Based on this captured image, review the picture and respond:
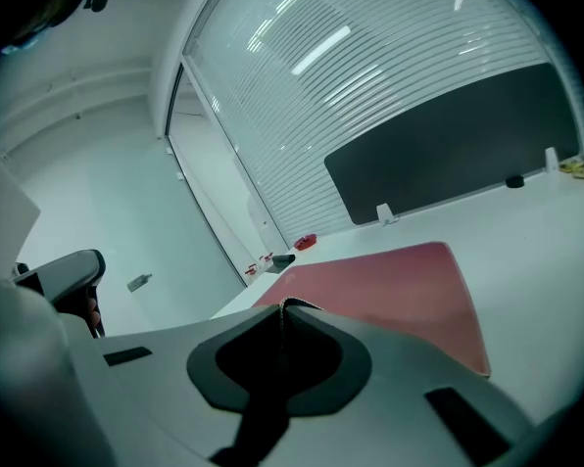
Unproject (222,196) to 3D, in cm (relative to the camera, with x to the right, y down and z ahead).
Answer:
(-91.1, -49.1, 179.9)

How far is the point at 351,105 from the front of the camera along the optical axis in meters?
0.33

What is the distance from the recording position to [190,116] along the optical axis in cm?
162.1

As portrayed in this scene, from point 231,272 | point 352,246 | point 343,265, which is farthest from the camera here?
point 231,272

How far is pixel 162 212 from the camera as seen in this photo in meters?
1.06

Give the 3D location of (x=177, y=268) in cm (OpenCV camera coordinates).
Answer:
(-99.0, 31.4, 107.0)

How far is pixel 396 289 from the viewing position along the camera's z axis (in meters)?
0.19

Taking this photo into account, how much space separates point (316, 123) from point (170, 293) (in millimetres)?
1513

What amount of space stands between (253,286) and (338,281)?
31.0cm

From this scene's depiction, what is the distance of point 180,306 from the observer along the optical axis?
3.285ft

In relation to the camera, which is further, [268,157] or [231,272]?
[231,272]

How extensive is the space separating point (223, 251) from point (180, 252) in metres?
0.42

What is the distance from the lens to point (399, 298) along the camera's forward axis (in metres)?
0.17

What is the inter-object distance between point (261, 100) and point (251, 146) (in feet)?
0.68

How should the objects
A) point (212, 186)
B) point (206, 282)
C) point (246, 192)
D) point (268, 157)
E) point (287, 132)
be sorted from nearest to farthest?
point (287, 132) → point (268, 157) → point (206, 282) → point (212, 186) → point (246, 192)

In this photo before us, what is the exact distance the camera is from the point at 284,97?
0.42m

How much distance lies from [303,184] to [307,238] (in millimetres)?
220

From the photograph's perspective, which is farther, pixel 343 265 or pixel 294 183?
pixel 294 183

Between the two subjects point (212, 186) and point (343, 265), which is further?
point (212, 186)

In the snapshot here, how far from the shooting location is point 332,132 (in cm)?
40.7

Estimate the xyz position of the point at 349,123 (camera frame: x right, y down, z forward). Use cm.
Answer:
(17.5, -32.8, 36.6)

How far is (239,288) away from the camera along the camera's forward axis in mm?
1429

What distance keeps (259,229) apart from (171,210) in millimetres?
1117
